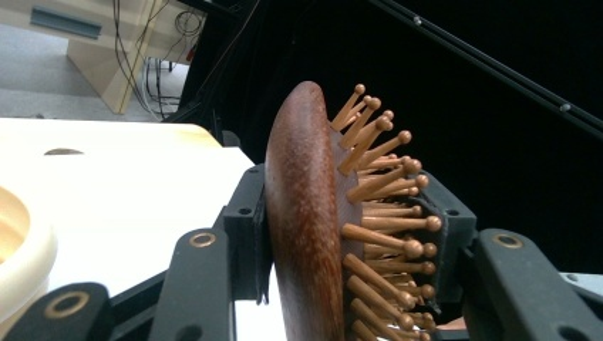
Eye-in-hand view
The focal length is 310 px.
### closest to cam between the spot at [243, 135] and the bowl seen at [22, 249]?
The bowl seen at [22, 249].

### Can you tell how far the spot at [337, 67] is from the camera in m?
1.241 m.

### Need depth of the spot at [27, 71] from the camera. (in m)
1.391 m.

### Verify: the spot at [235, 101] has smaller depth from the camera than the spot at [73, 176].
No.

